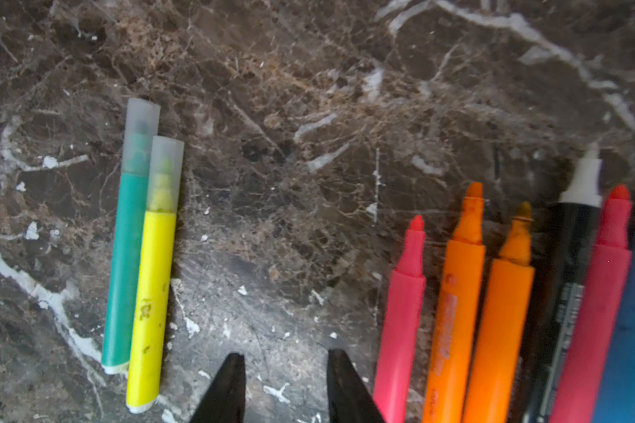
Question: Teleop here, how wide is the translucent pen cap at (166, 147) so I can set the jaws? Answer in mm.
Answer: My estimate is 15 mm.

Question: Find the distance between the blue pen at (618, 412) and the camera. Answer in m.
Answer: Looks like 0.121 m.

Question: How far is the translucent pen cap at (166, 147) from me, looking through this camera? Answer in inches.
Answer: Looks like 5.6 in.

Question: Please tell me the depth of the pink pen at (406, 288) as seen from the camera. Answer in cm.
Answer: 13.1 cm, roughly.

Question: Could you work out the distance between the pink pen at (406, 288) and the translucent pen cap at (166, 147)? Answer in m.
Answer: 0.132 m or so.

